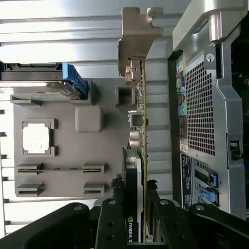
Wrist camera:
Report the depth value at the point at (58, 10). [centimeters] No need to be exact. Depth: 36 centimeters.
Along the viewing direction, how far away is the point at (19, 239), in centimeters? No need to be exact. 7 centimeters from the camera.
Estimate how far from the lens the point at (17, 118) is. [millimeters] Roughly 352 millimeters from the viewpoint.
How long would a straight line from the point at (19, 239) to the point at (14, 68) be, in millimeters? I'd say 182 millimeters.
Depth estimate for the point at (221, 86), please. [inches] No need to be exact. 8 inches, roughly.
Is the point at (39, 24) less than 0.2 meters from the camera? no
